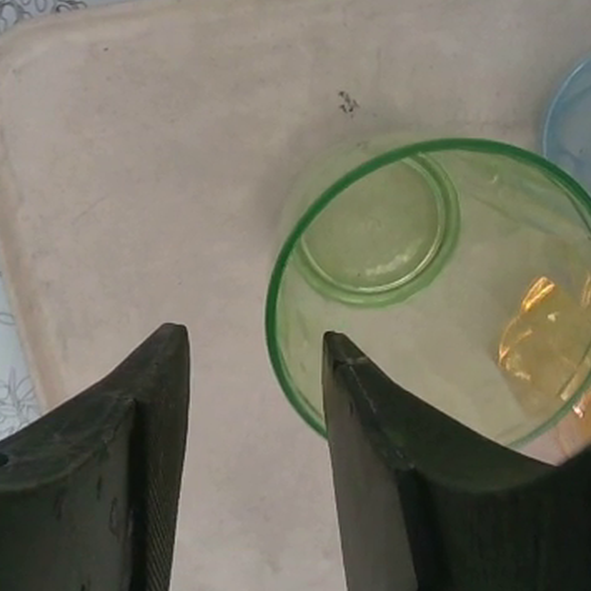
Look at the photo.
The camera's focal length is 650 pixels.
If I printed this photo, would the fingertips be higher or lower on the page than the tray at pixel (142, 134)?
lower

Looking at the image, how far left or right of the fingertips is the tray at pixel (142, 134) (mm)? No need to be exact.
39 millimetres to the left

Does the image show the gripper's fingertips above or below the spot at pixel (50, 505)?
above

